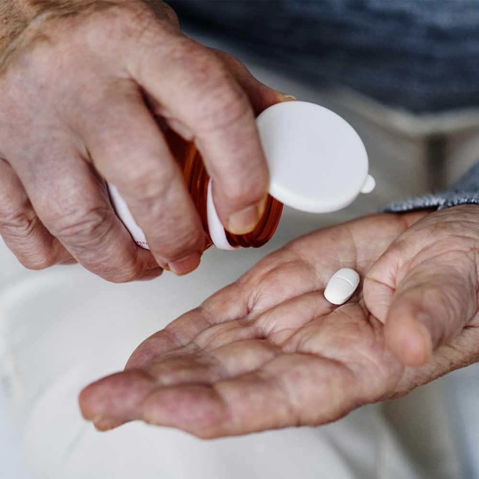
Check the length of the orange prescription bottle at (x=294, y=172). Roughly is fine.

Roughly 8 centimetres.

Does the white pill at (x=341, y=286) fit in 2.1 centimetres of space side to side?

Yes.

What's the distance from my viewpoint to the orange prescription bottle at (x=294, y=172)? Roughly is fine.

Roughly 28 centimetres.

